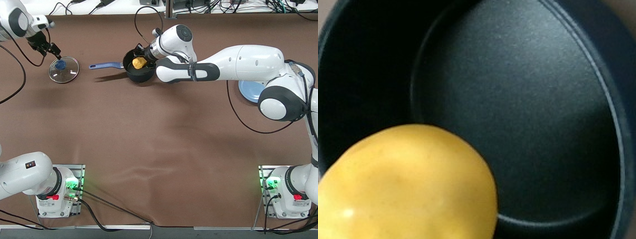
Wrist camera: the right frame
In this photo, of the spot at pixel (509, 33) and the spot at pixel (416, 210), the one closer to the camera is the spot at pixel (416, 210).
In this photo, of the spot at pixel (563, 41) and the spot at pixel (446, 46), the one closer to the camera is the spot at pixel (563, 41).
In this photo, of the spot at pixel (500, 188) and the spot at pixel (362, 146), the one closer to the camera is the spot at pixel (362, 146).
In camera coordinates, the spot at pixel (635, 155) has a depth of 0.155 m.
The vector from the spot at pixel (362, 146) to the spot at pixel (446, 46) has a length of 0.152 m.
Taking depth into account, the spot at pixel (500, 188) and the spot at pixel (635, 155) are 0.136 m apart.
